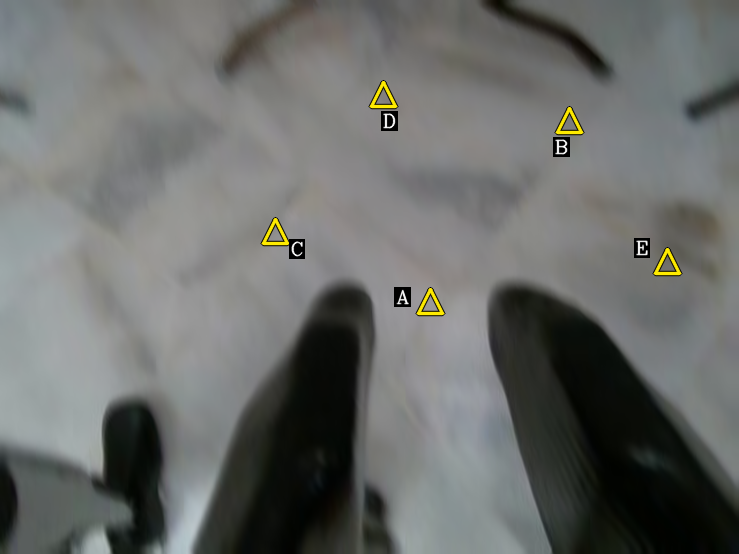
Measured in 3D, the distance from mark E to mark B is 0.28m.
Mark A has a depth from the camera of 0.66m.
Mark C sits 0.71m from the camera.
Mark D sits 0.80m from the camera.
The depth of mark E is 0.68m.
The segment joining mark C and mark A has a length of 0.26m.
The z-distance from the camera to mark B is 0.79m.
